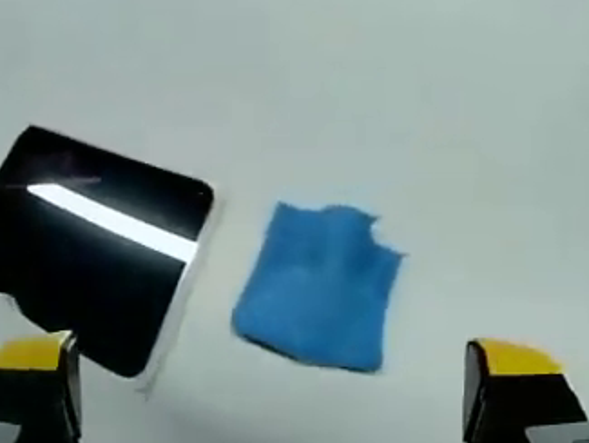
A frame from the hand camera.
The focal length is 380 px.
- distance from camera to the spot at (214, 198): 27.7cm.
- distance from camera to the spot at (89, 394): 23.1cm.
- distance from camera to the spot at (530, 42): 34.7cm.
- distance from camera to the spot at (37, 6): 39.6cm.
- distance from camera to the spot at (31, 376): 7.3cm.
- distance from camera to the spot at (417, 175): 29.0cm.
